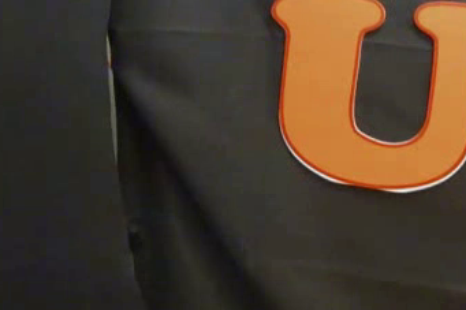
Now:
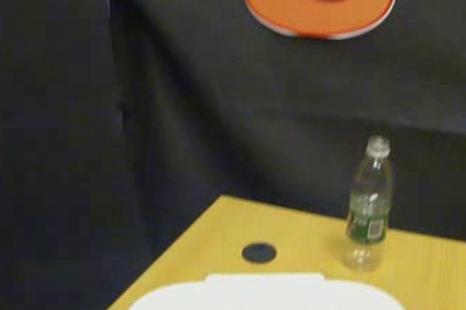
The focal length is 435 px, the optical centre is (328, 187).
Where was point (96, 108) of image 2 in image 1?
[98, 250]
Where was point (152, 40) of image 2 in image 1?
[165, 166]
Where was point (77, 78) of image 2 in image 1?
[73, 216]
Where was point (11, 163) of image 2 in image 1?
out of view
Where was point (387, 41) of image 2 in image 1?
[455, 195]
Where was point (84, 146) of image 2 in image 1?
[85, 294]
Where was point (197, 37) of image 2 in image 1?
[220, 171]
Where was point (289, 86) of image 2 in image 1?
[332, 240]
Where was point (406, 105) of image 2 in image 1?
out of view
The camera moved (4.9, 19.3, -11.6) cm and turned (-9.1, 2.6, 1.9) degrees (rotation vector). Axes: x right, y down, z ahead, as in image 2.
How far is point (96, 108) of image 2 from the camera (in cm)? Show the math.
Same point in image 1: (98, 250)
Lens distortion: too large to triangulate
Depth by eye ~ 71.3 cm
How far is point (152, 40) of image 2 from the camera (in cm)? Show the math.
Same point in image 1: (165, 166)
Lens distortion: too large to triangulate
Depth by eye ~ 75.4 cm
